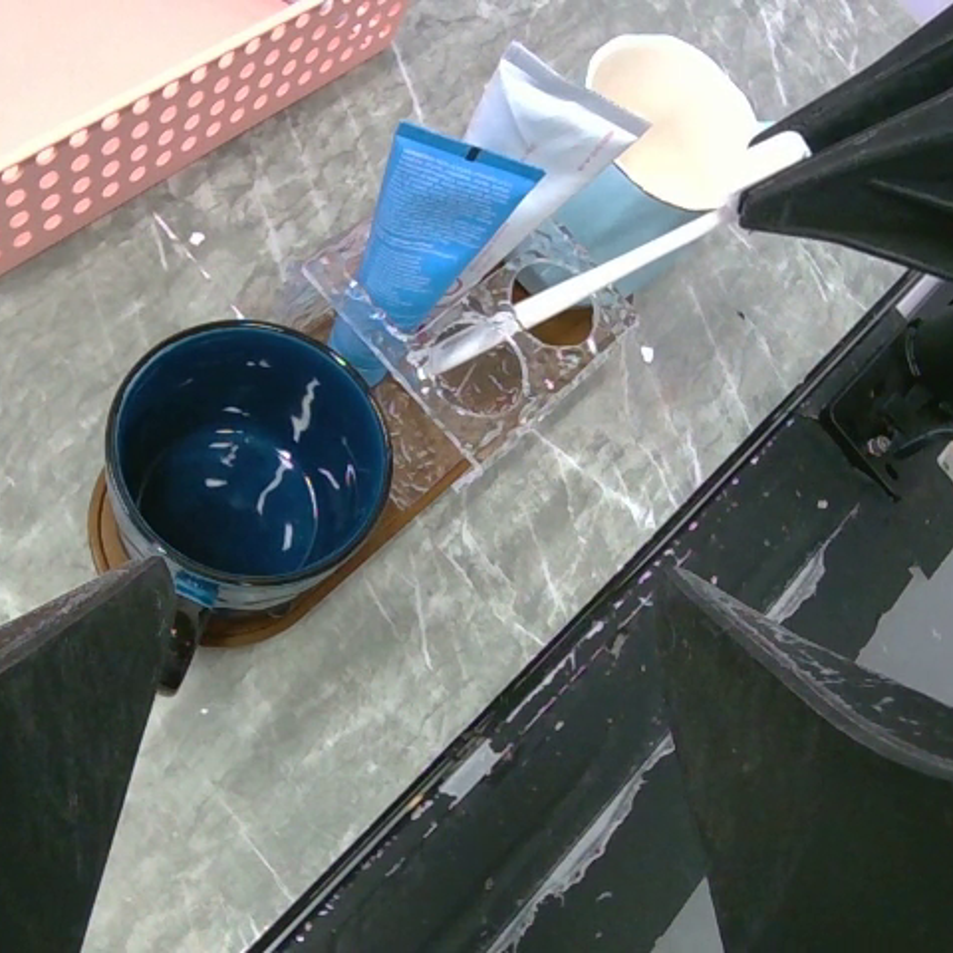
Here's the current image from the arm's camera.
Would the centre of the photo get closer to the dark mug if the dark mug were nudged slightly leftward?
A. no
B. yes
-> A.
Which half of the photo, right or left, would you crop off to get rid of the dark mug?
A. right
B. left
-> B.
